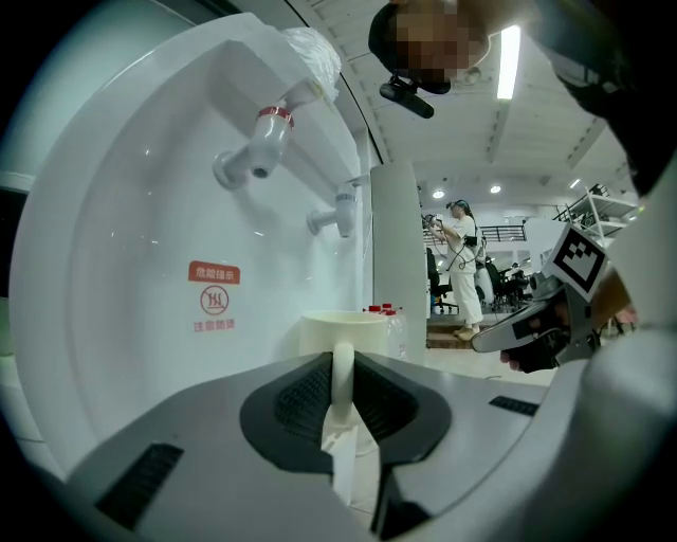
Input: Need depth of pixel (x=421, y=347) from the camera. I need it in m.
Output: 1.065 m
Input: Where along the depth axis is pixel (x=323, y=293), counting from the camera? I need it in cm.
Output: 19.0 cm
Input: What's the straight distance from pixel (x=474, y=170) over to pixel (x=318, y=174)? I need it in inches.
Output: 143.7 in
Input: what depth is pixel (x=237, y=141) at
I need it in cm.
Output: 8.9 cm
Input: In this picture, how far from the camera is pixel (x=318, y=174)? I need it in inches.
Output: 7.7 in
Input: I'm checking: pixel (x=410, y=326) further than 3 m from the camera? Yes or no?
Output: no
